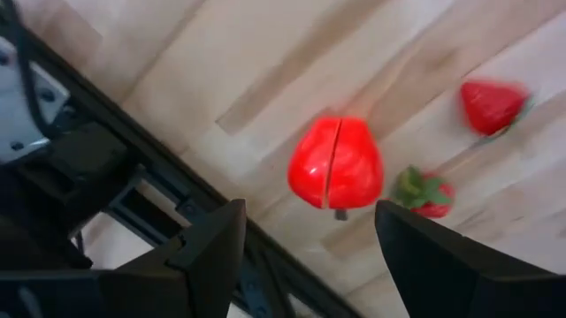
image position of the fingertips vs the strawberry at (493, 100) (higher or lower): lower
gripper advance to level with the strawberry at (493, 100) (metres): 0.076
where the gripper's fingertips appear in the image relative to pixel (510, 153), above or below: below
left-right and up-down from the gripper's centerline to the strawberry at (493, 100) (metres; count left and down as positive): (-0.115, -0.032)
